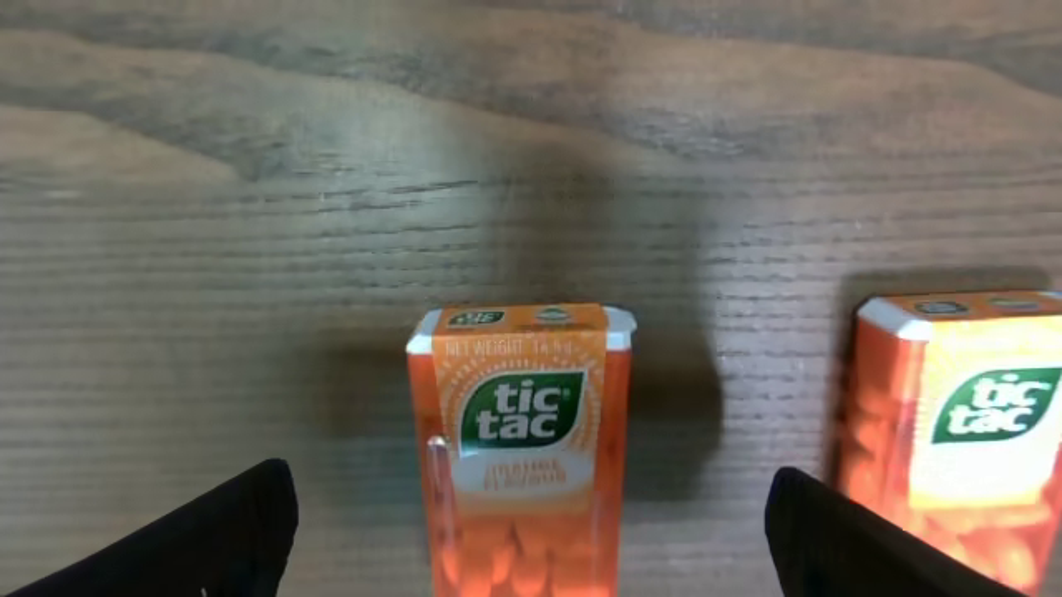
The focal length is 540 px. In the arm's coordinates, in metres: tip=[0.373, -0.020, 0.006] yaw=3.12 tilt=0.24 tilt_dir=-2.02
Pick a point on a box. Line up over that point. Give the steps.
Box: at (518, 440)
Spot straight below the gripper: (520, 497)
Gap right in the picture: about -0.001 m
Gap up in the picture: about 0.012 m
Picture right, in the arm's axes = (cos(yaw), sin(yaw)) = (cos(3.12), sin(3.12)) = (-1.000, 0.022)
Picture up, in the arm's axes = (-sin(yaw), cos(yaw)) = (-0.022, -1.000)
Move = gap right * picture right + gap up * picture up = -0.001 * (-1.000, 0.022) + 0.012 * (-0.022, -1.000) = (0.001, -0.012) m
Goal = tip + move = (0.373, -0.020) + (0.001, -0.012) = (0.374, -0.032) m
Distance to move = sqrt(0.001^2 + (-0.012)^2) = 0.012 m
Lined up before the move (within 0.02 m)? 0.012 < 0.02, so yes
